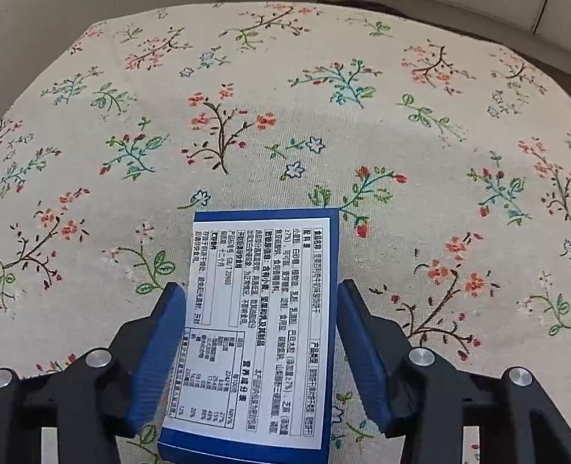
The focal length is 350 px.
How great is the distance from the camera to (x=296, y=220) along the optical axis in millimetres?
122

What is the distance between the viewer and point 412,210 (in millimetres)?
155

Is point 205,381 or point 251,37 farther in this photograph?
point 251,37

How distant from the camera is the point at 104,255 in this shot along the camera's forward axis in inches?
5.97

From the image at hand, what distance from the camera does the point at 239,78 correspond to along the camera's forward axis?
0.193m

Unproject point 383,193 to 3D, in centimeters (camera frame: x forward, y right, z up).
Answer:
(15.9, 4.6, 1.8)

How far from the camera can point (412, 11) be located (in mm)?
649

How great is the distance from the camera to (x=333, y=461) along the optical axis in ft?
0.378

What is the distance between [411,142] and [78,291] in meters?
0.183

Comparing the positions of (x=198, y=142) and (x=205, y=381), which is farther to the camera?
(x=198, y=142)

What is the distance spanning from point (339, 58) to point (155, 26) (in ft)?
0.527

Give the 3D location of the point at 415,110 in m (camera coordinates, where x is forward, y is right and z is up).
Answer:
(0.182, 0.075, 0.068)

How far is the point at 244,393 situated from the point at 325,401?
0.082 ft

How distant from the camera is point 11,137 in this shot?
7.87 inches

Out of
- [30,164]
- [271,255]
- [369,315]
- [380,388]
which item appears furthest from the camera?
[30,164]

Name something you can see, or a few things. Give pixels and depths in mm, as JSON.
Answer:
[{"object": "blue box", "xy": [253, 340], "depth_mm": 107}, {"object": "flowered cloth", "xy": [256, 100], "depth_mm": 184}]

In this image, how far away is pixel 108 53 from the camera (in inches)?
9.15

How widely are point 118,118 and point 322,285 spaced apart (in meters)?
0.163
